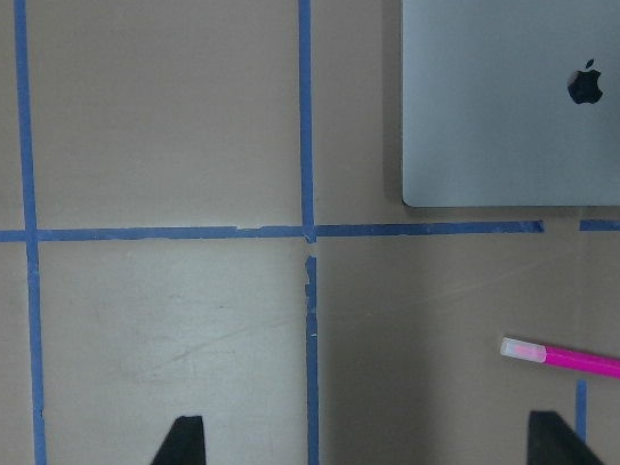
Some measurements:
- range to the notebook at pixel x=547, y=73: 446 mm
- distance camera to the pen at pixel x=576, y=361: 456 mm
- pixel x=520, y=219 range from camera: 458 mm
- lens-to-pixel x=429, y=184 distance: 452 mm
- pixel x=351, y=314 depth estimate: 464 mm
